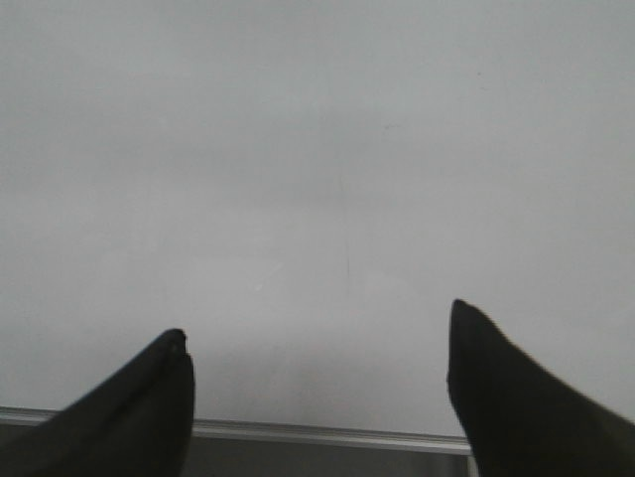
From the hand's current position, the whiteboard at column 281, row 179 is to the left.
Measured along the approach axis, the fingertips are short of the whiteboard by 18.8 centimetres.
